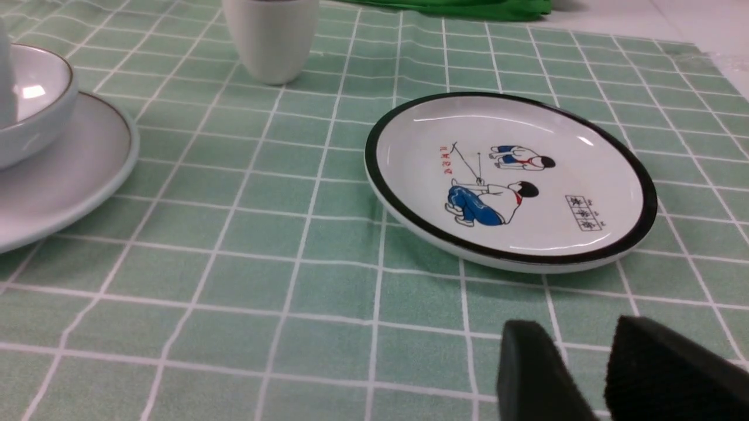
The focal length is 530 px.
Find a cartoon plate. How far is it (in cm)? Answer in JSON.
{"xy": [508, 176], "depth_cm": 37.6}
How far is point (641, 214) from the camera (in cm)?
33.1
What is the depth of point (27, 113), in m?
0.340
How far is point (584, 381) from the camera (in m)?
0.261
